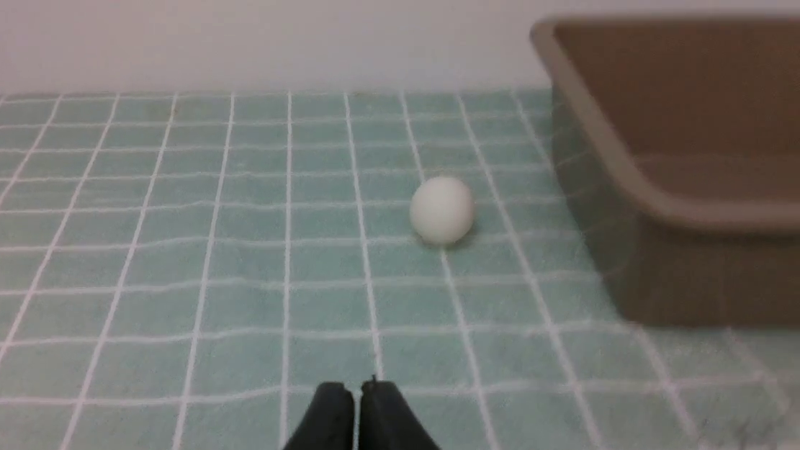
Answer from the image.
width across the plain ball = 3.8 cm
